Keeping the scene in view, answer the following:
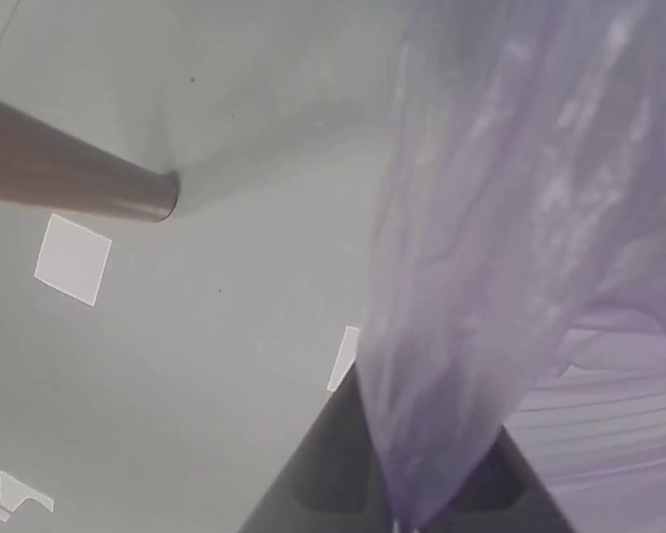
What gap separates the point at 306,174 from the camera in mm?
256

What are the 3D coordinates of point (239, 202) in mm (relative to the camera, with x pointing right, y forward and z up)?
(-56, 256, 36)

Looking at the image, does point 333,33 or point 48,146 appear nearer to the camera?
point 48,146

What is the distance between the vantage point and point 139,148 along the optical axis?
24.9 centimetres

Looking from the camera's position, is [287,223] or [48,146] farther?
[287,223]

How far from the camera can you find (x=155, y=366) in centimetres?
27.0

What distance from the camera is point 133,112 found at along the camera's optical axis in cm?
24.6

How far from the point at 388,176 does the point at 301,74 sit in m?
0.083

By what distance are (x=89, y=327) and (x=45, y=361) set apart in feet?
0.144

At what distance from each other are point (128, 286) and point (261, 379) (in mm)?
97

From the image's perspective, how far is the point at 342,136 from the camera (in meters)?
0.253

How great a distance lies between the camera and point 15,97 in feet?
0.791

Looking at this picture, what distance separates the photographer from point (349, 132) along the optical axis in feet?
0.829

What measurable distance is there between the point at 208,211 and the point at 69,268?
9.9cm

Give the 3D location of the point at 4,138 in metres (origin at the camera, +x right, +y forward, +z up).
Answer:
(-0.079, 0.088, 0.024)

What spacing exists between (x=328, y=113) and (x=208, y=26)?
96mm

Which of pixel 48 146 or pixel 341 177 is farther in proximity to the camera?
pixel 341 177

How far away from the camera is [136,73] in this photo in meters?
0.242

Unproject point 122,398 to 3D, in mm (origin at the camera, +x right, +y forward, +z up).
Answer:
(-133, 272, -89)

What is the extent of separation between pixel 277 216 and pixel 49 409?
0.676ft

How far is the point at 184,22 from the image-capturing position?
0.237 m
